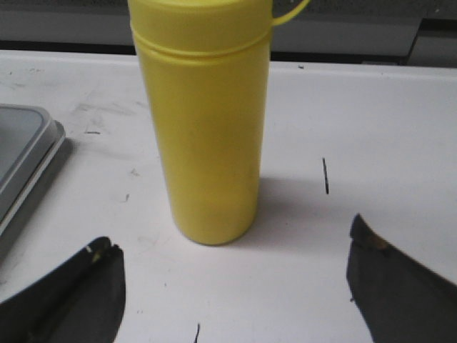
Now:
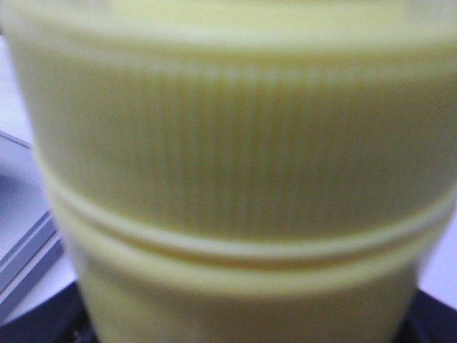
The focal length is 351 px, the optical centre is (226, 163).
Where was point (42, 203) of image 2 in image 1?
[20, 138]
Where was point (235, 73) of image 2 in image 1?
out of view
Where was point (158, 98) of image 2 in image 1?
out of view
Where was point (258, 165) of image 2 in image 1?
out of view
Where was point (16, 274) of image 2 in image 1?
[16, 193]
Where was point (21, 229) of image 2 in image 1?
[9, 158]
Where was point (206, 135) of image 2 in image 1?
out of view
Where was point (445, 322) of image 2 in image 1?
on the gripper
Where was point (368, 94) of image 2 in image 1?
out of view
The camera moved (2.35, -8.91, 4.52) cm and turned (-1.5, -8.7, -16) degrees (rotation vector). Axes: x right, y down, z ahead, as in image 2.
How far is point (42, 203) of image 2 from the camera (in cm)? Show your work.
Same point in image 1: (20, 138)
Lens distortion: small
Without the rotation = (20, 138) rotated by (1.5, 8.7, 16) degrees = (100, 86)
Disparity in y = 86 - 203 = -117 px
Pixels from centre = 86 - 163 = -77 px
Depth = (focal length * move down - pixels from centre * move ahead) / disparity = (351 * (-8.91) - (-77) * 4.52) / (-117) = (-3127.41 - (-348.04)) / (-117) = -2779.37 / (-117) = 23.8 cm
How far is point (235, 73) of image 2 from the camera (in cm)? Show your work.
Same point in image 1: out of view, so can't triangulate
Depth: about 12.8 cm
